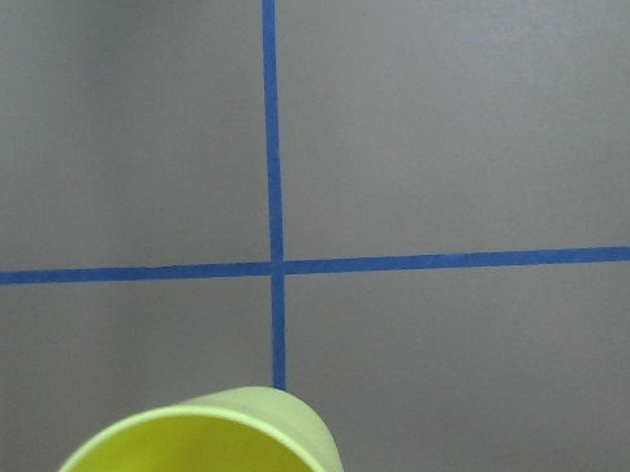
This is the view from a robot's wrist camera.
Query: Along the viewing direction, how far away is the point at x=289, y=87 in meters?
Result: 0.450
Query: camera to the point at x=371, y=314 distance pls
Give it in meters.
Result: 0.430
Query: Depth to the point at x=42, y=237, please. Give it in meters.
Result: 0.462
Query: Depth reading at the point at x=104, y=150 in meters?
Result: 0.463
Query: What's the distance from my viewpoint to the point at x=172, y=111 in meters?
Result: 0.459
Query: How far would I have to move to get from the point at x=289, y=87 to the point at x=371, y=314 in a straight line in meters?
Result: 0.179
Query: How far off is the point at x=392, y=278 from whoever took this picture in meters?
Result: 0.430
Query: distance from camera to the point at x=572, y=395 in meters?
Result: 0.410
